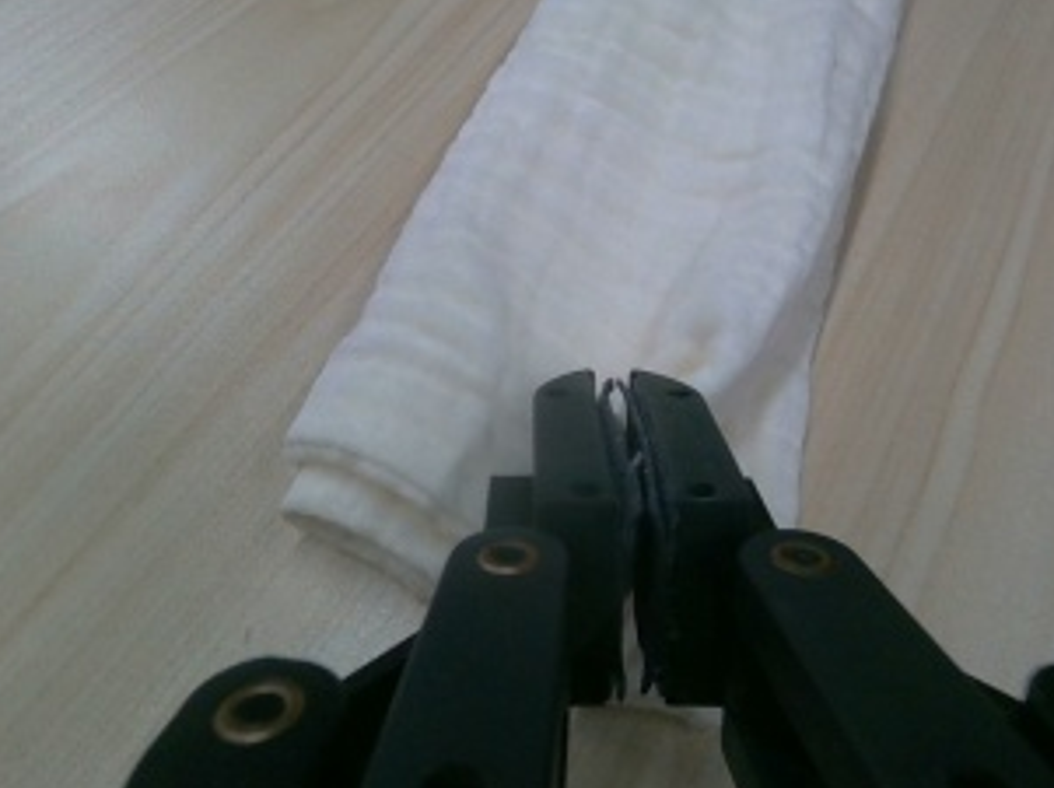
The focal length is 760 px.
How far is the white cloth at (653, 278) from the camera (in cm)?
14.2
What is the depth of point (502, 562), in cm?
7.2
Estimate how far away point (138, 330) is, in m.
0.139
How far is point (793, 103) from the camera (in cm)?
16.0
